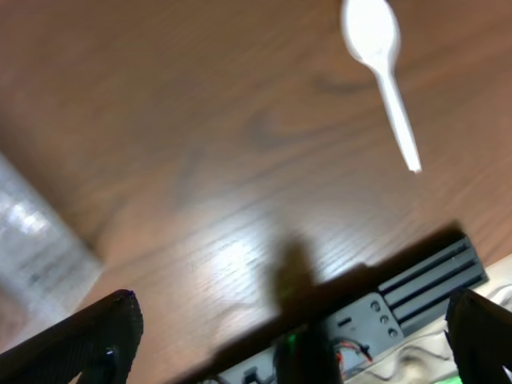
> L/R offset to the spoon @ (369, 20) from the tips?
Roughly 7.0 centimeters to the right for the spoon @ (369, 20).
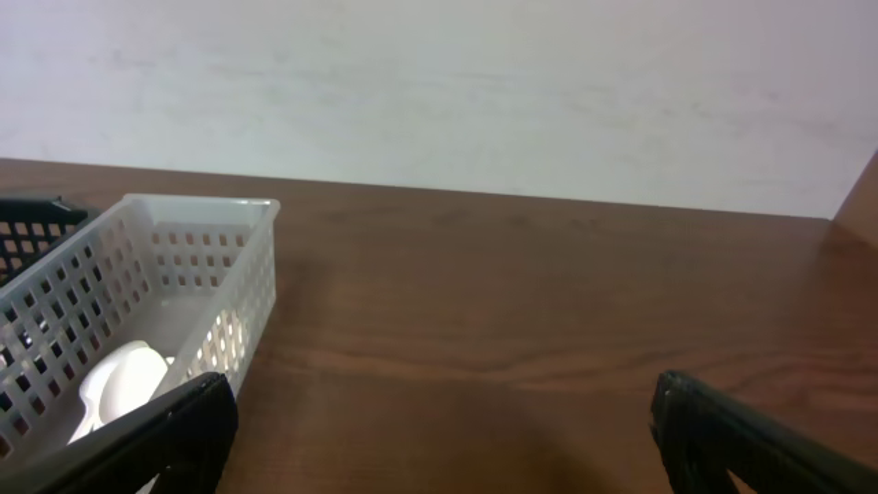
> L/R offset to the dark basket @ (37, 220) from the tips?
Roughly 29.8 centimeters to the left for the dark basket @ (37, 220).
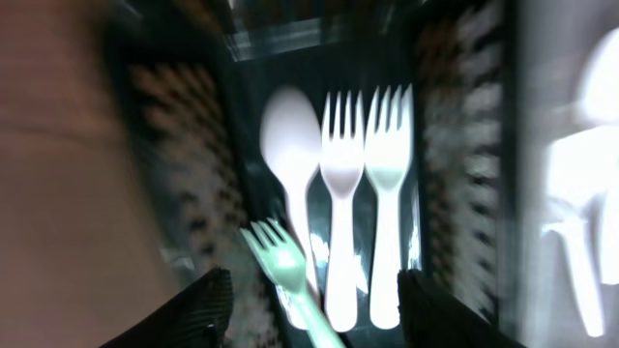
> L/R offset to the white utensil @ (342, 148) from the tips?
Roughly 2.0 centimeters to the right for the white utensil @ (342, 148).
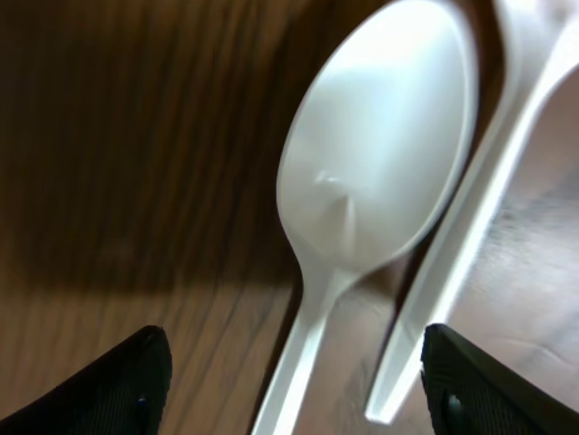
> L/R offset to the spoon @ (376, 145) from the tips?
Roughly 2.1 centimeters to the right for the spoon @ (376, 145).
